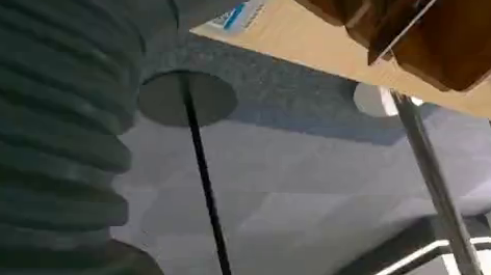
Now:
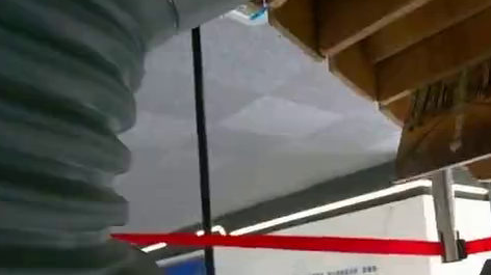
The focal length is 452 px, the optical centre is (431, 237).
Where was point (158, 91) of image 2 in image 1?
[174, 210]
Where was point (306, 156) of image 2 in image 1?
[322, 245]
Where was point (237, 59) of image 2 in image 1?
[241, 162]
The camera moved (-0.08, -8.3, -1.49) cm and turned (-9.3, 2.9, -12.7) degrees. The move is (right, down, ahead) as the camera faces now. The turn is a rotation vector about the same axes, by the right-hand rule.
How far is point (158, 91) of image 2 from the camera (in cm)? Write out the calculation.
Same point in image 1: (174, 210)
Lens distortion: small
Without the rotation = (174, 210) rotated by (9.3, -2.9, 12.7) degrees = (155, 71)
Shift in y = 71 − 91 = -20 px
Pixels from centre = 71 − 237 = -166 px
Depth = (focal length × move down − pixels from centre × move ahead) ÷ shift = (452 × (-8.3) − (-166) × (-1.49)) ÷ (-20) = (-3751.6 − 247.34) ÷ (-20) = -3998.94 ÷ (-20) = 199.9 cm
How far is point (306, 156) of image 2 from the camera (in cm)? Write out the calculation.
Same point in image 1: (322, 245)
Lens distortion: small
Without the rotation = (322, 245) rotated by (9.3, -2.9, 12.7) degrees = (305, 144)
Shift in y = 144 − 156 = -12 px
Pixels from centre = 144 − 237 = -93 px
Depth = (focal length × move down − pixels from centre × move ahead) ÷ shift = (452 × (-8.3) − (-93) × (-1.49)) ÷ (-12) = (-3751.6 − 138.57) ÷ (-12) = -3890.17 ÷ (-12) = 324.2 cm
